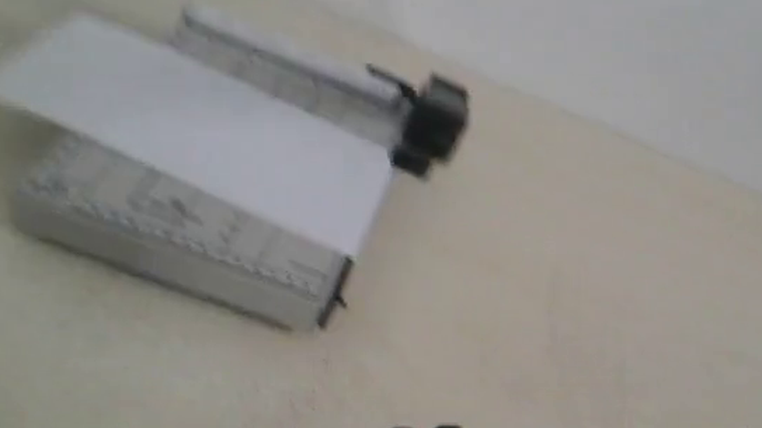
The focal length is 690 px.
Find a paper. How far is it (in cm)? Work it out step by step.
Pixel: (112, 86)
Edges: (24, 49), (377, 204)
Apparent span = sqrt((377 - 24)**2 + (204 - 49)**2) = 386 px
Physical span ~ 23.9 cm
Depth = focal length * physical span / apparent span = 690 * 23.9 / 386 = 42.7 cm
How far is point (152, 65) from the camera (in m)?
0.456
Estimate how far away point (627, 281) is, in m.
0.540
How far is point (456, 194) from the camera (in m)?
0.536
